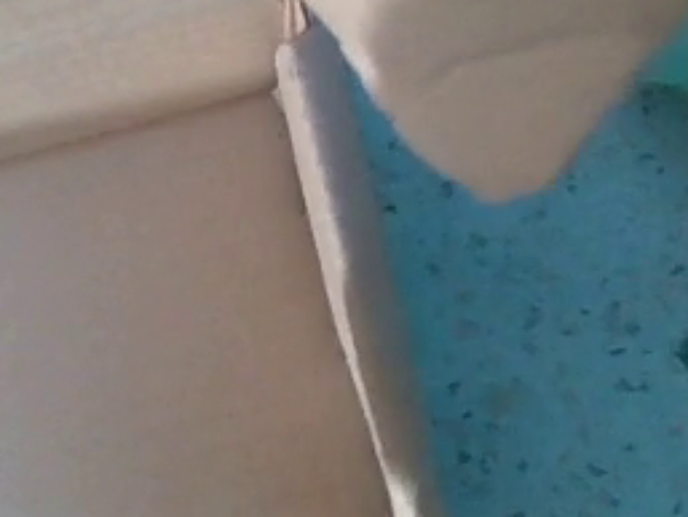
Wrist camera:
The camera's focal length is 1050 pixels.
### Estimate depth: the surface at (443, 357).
14.6 cm.

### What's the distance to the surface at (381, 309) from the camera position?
Depth: 13.9 cm.

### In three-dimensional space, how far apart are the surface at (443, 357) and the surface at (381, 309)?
That's roughly 1.3 cm.

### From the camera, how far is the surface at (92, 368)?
The camera is 14.3 cm from the surface at (92, 368).

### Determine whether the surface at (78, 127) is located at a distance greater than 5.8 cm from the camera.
Yes

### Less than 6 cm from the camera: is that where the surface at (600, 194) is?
No

